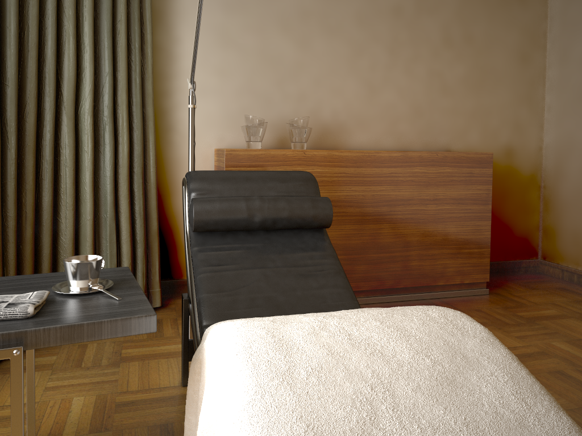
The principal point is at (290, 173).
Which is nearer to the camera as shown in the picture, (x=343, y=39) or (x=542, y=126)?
(x=343, y=39)

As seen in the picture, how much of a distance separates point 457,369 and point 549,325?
1.97 meters

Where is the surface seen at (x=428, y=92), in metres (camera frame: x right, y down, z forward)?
(0.95, -0.55, 3.47)

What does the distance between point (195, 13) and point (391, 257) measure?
73.4 inches

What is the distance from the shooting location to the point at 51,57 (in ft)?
7.37

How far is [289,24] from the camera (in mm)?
3171

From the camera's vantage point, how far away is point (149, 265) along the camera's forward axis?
8.99 ft

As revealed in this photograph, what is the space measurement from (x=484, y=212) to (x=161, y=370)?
2.12 m

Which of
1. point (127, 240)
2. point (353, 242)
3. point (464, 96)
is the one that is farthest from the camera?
point (464, 96)

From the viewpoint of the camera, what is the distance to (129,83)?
8.65 feet

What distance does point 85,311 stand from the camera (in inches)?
44.6

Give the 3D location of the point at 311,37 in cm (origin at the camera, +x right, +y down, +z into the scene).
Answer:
(13, -87, 321)

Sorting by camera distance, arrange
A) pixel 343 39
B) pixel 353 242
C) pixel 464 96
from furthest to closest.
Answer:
pixel 464 96 → pixel 343 39 → pixel 353 242

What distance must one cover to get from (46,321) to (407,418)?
76 cm

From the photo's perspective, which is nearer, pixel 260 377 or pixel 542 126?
pixel 260 377

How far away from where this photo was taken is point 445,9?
3478mm

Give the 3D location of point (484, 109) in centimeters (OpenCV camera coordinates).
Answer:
(139, -45, 360)

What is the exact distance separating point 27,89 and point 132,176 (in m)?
0.68

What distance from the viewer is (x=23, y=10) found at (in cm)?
214

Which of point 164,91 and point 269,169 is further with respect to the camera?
point 164,91

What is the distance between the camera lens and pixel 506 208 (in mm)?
3690

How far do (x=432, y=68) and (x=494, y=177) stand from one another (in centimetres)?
93

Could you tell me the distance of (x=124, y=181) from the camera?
2.57 meters
